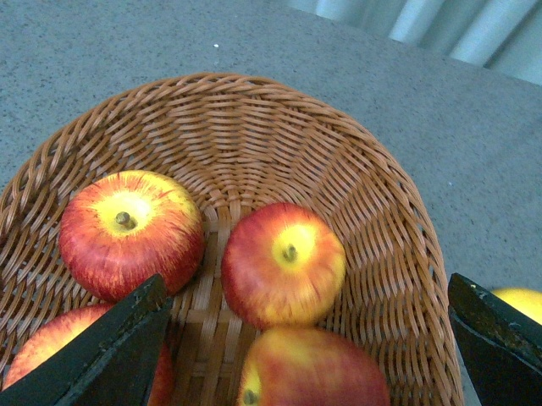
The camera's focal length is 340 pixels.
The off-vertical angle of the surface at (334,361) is 71°.
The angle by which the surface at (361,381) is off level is 12°.
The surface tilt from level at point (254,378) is 65°.
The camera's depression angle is 58°.
